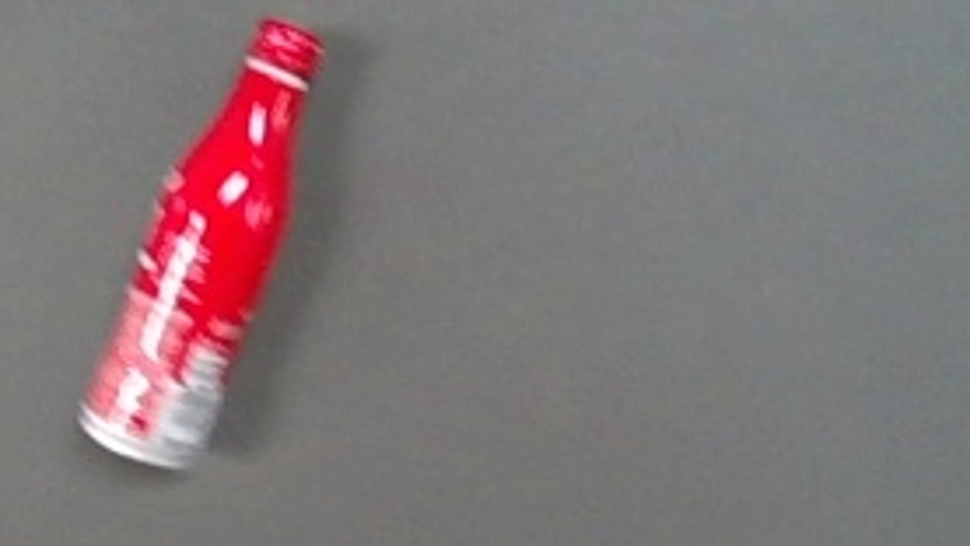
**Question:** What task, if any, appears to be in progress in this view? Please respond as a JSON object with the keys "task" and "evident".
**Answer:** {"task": null, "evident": false}

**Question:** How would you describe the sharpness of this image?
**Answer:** The image is noticeably blurry, so fine details and printed text cannot be read.

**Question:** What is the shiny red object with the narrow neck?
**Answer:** It is a bottle with a red cap and a metallic-looking finish.

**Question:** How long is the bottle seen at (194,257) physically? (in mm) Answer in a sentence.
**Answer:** The object referred to as the bottle seen at (194,257) is roughly 186mm long.

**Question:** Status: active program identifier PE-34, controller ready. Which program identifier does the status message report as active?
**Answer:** PE-34

